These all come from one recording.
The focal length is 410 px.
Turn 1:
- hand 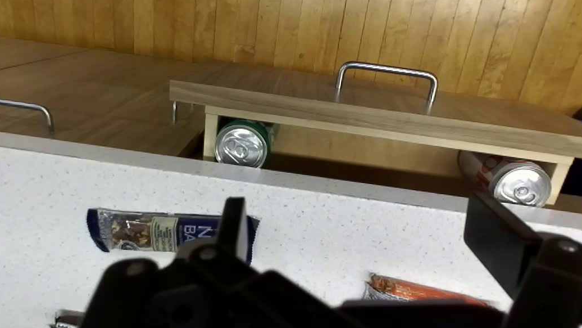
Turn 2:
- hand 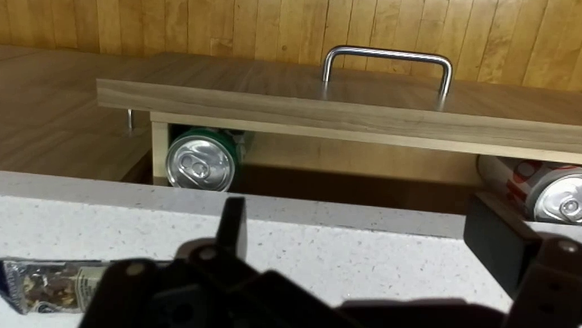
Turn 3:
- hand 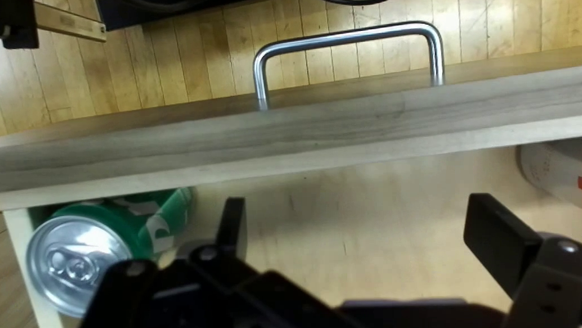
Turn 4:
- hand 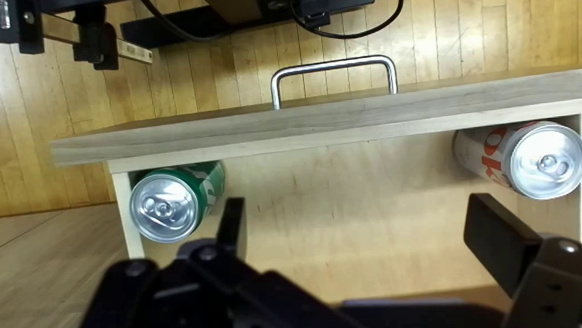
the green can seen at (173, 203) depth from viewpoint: 30.4 cm
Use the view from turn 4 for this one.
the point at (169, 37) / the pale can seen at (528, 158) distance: 87.9 cm
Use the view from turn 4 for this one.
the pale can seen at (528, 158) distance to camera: 29.9 cm
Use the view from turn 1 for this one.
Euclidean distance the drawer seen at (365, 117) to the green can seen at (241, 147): 12.4 cm
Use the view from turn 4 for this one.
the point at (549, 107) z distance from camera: 30.2 cm
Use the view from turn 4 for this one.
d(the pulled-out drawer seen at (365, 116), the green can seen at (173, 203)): 15.4 cm
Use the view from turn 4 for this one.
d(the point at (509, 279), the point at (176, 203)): 23.2 cm
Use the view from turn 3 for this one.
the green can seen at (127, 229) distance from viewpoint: 19.4 cm
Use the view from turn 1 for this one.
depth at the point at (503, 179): 40.9 cm
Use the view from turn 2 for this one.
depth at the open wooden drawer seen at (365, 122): 29.3 cm
